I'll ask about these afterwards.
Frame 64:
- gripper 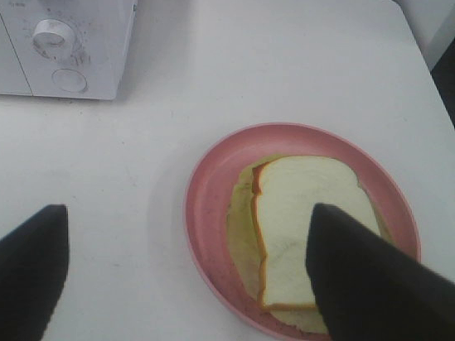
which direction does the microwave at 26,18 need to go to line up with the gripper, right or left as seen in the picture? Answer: right
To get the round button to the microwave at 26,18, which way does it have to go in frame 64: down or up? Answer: up
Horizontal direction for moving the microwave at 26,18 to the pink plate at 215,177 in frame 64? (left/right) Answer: right
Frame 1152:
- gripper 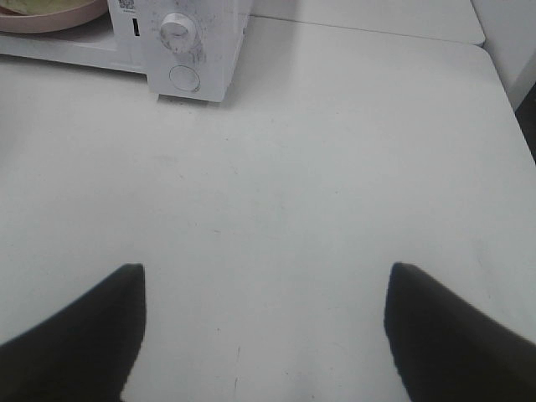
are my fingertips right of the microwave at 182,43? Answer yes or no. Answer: yes
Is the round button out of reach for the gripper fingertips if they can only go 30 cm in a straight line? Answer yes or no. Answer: yes
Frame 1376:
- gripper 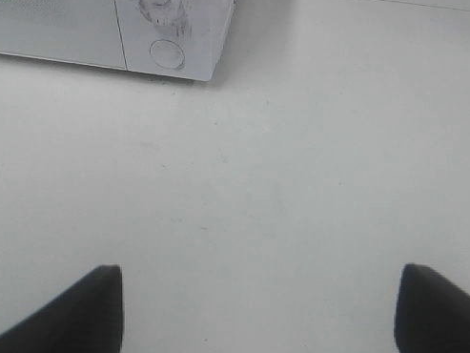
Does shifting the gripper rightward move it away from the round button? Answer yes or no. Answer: yes
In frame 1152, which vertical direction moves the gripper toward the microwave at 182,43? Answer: up
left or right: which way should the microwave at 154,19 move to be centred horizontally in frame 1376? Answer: right
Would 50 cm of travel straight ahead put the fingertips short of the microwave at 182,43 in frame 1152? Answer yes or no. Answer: no
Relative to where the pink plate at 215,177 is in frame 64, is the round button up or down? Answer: up
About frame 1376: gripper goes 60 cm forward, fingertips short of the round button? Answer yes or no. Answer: no
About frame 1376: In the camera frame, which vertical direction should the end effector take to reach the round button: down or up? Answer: up
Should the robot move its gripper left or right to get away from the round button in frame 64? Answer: right
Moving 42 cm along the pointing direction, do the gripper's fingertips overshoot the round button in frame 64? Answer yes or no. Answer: yes
